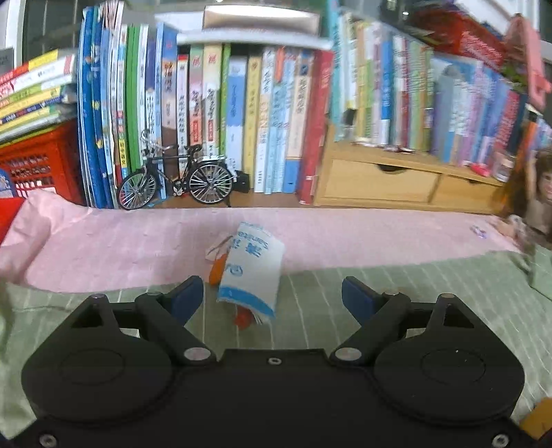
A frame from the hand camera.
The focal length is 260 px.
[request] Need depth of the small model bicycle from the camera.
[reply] approx. 35.6 centimeters
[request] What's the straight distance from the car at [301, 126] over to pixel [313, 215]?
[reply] not visible
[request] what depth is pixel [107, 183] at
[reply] approx. 31.6 centimeters
